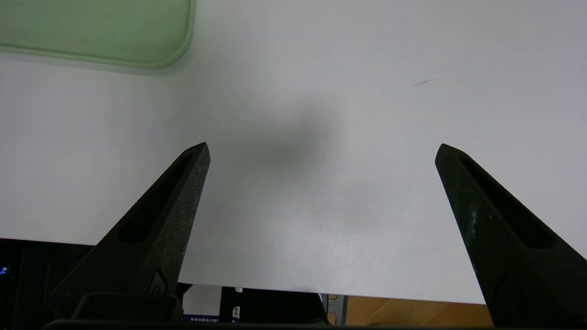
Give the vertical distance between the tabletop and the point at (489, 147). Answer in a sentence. Measured up from the tabletop, the point at (489, 147) is at 0 mm.
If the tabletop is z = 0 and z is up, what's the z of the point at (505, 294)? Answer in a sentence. Relative to the tabletop, the height of the point at (505, 294) is 173 mm.
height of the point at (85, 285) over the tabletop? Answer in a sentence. Relative to the tabletop, the height of the point at (85, 285) is 181 mm.
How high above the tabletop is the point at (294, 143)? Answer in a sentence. Measured up from the tabletop, the point at (294, 143) is at 0 mm.
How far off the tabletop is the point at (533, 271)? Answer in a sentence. Measured up from the tabletop, the point at (533, 271) is at 182 mm.
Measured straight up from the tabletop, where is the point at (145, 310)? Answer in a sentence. Relative to the tabletop, the height of the point at (145, 310) is 188 mm.
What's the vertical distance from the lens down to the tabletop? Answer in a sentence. The camera is 245 mm above the tabletop.
